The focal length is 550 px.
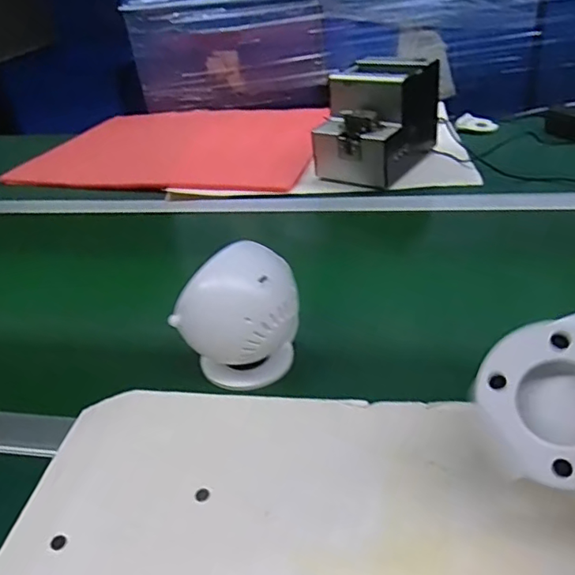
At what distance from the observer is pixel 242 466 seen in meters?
0.426

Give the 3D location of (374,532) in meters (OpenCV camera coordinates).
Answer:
(0.059, 0.167, 0.375)

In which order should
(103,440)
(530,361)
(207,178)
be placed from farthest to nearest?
(207,178), (103,440), (530,361)

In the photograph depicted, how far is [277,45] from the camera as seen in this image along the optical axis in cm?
112.7

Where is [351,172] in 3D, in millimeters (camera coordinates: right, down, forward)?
(97, -173, 831)

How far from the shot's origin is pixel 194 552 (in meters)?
0.372

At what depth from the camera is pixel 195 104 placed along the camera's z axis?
123.0 centimetres

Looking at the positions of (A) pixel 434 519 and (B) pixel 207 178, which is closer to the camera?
(A) pixel 434 519

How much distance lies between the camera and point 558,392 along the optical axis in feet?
0.983

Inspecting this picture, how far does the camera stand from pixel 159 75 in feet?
3.947

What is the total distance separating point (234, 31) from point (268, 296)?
0.859 metres

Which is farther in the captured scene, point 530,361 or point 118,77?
point 118,77

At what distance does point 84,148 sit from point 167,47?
28.0cm

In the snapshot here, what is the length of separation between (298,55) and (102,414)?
903mm

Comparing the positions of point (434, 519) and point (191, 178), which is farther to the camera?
point (191, 178)

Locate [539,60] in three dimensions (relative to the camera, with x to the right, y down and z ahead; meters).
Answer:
(0.492, -0.444, 1.077)

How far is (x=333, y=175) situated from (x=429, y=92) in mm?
199

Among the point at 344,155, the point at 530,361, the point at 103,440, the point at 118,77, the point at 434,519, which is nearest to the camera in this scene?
the point at 530,361

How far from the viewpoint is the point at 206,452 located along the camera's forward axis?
0.437 meters

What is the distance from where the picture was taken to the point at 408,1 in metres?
1.058

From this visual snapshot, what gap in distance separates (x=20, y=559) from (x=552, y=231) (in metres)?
1.072

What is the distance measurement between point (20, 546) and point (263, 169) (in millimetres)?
795

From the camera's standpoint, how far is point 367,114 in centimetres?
80.2
